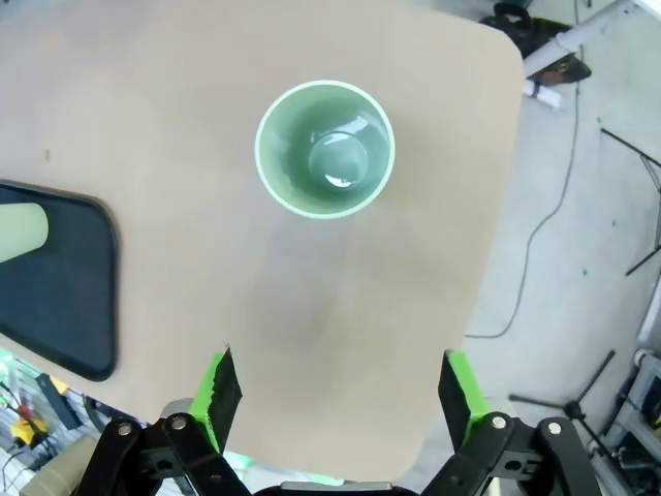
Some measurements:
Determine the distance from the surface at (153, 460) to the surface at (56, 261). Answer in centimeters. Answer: 48.0 centimeters.
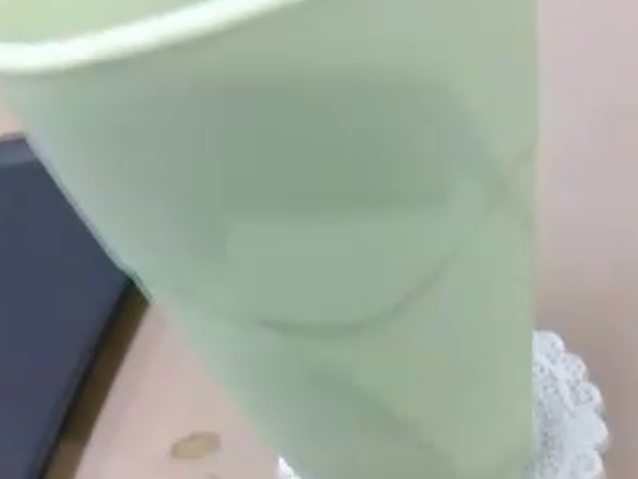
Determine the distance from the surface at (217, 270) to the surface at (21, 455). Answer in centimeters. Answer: 18.6 centimeters.
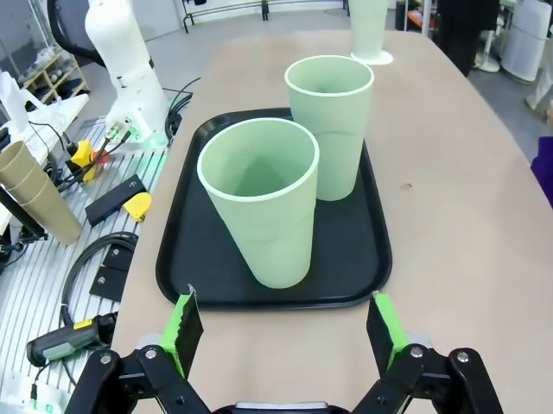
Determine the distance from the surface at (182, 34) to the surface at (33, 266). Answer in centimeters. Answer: 375.6 centimeters.
